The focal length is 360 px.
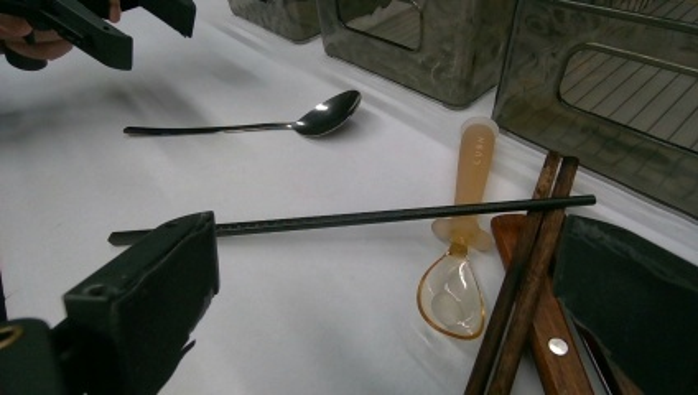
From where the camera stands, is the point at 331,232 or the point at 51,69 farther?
the point at 51,69

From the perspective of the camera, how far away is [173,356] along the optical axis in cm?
6.6

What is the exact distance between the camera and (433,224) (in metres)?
0.17

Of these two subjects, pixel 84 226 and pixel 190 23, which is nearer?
pixel 84 226

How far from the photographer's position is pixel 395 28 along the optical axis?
0.28 metres

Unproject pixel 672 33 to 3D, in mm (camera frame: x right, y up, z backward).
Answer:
(119, 60, -131)

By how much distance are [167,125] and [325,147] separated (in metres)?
0.14

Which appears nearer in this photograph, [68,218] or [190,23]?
[68,218]

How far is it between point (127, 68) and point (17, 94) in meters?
0.25

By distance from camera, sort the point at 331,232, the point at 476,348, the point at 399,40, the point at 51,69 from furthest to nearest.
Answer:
the point at 51,69, the point at 399,40, the point at 331,232, the point at 476,348

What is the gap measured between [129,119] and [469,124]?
26.4cm

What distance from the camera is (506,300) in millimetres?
133

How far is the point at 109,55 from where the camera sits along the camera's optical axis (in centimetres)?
20.1

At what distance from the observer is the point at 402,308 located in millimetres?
150

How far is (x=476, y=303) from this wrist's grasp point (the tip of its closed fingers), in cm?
6.2

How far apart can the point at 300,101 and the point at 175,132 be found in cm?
9.5

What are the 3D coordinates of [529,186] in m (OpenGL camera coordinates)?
(0.094, 0.006, -0.185)

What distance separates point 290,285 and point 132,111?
9.21 inches

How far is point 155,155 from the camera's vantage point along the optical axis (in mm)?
250

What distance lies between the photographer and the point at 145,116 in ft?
0.95

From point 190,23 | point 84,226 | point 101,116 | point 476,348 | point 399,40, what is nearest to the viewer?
point 476,348

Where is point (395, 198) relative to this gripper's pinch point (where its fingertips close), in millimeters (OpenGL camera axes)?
(16, 6, -79)

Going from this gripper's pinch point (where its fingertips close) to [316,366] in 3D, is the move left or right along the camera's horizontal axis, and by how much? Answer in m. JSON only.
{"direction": "left", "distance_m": 0.021}

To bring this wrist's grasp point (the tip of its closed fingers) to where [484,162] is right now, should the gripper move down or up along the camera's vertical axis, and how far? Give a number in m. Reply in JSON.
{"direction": "up", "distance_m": 0.025}

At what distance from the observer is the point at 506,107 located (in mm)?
202

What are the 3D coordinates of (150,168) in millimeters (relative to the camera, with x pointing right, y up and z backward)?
(-134, 20, -241)

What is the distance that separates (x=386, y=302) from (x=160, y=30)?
0.43 meters
